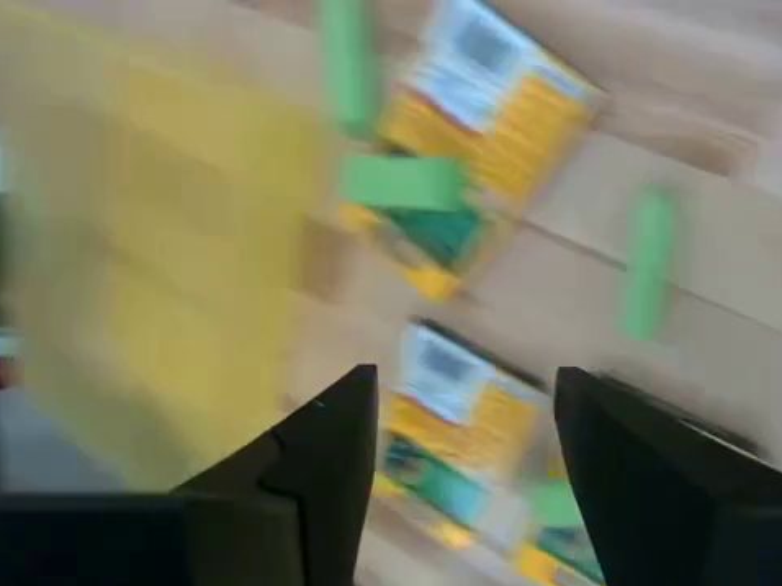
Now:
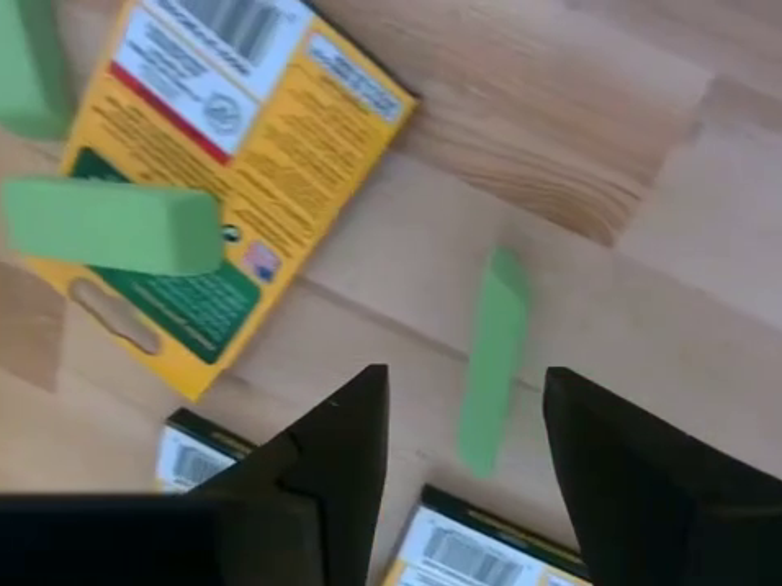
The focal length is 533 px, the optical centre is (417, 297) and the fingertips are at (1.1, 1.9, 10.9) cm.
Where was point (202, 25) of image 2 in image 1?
[468, 57]
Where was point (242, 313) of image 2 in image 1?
[482, 240]
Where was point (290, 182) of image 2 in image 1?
[521, 151]
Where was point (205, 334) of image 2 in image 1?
[455, 255]
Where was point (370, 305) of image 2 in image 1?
[565, 235]
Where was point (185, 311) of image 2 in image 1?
[444, 240]
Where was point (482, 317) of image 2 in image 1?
[642, 236]
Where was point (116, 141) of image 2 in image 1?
[410, 132]
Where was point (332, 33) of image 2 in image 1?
[552, 56]
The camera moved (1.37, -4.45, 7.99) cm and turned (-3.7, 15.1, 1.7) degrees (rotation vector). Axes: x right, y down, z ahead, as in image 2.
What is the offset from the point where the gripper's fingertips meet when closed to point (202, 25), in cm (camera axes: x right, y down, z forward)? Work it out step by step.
In image 1: (468, 57)
Lens distortion: small
Without the rotation = (468, 57) rotated by (3.7, -15.1, -1.7) degrees = (318, 12)
Shift in x = 318 − 202 = 116 px
Pixels from centre = 318 − 417 = -99 px
Depth = (focal length × move right − pixels from centre × move ahead) / shift = (533 × 1.37 − (-99) × 7.99) / 116 = (730.21 − (-791.01)) / 116 = 1521.22 / 116 = 13.1 cm
Right of the camera = (x − centre x) × depth / focal length = (202 − 417) × 13.1 / 533 = -5.3 cm
Down from the camera = (y − centre y) × depth / focal length = (25 − 297) × 13.1 / 533 = -6.7 cm
Offset = (right, down, depth) − fingertips = (-5.3, -6.7, 13.1) − (1.1, 1.9, 10.9) = (-6.4, -8.6, 2.2) cm
Would closing now pinch that exact spot? no
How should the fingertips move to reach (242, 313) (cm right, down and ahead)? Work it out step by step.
In image 1: (482, 240)
Lens distortion: small
Without the rotation = (482, 240) rotated by (3.7, -15.1, -1.7) degrees = (338, 205)
Shift in y = 205 − 313 = -108 px
Pixels from centre = 205 − 297 = -92 px
Depth = (focal length × move down − pixels from centre × move ahead) / shift = (533 × (-4.45) − (-92) × 7.99) / (-108) = (-2371.85 − (-735.08)) / (-108) = -1636.77 / (-108) = 15.2 cm
Right of the camera = (x − centre x) × depth / focal length = (242 − 417) × 15.2 / 533 = -5.0 cm
Down from the camera = (y − centre y) × depth / focal length = (313 − 297) × 15.2 / 533 = 0.5 cm
Offset = (right, down, depth) − fingertips = (-5.0, 0.5, 15.2) − (1.1, 1.9, 10.9) = (-6.1, -1.4, 4.3) cm
Would closing now pinch that exact spot? no
